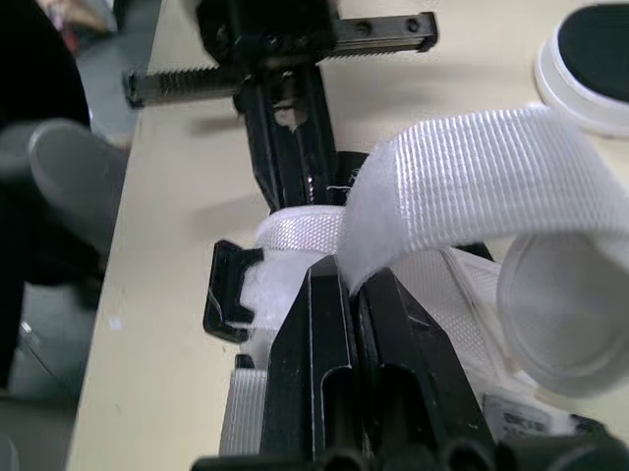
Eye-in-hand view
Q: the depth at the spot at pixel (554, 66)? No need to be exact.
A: 8 inches
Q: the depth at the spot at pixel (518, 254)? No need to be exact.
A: 4 inches
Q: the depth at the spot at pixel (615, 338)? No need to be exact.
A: 3 inches
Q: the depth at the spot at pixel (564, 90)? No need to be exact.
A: 8 inches
